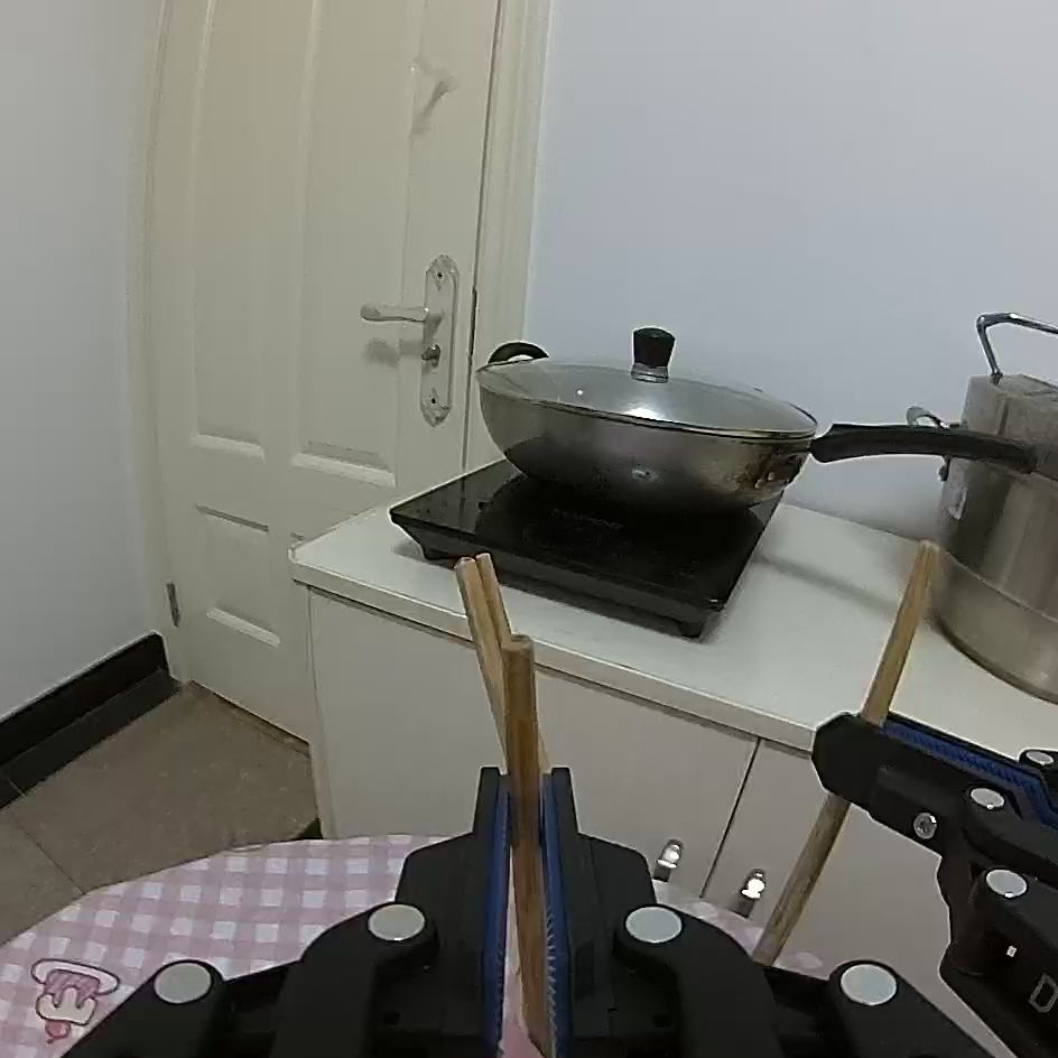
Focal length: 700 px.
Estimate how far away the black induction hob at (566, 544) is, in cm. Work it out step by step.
True span ≈ 27.5 cm
Edges: (394, 522), (743, 568)
Span in pixels = √((743 − 394)² + (568 − 522)²) = 352 px
Depth = focal length × true span / span in pixels = 700 × 27.5 / 352 = 54.7 cm
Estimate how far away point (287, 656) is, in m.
1.402
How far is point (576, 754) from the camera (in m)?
0.494
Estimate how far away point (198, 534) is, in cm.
138.9
